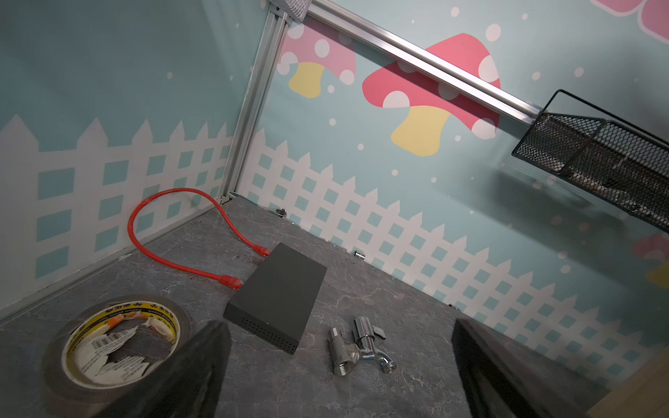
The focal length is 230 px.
**Question:** How far must the fingertips go to be at the tape roll seen at (142, 310)? I need it in inches. Just the number.
**Answer:** 10.3

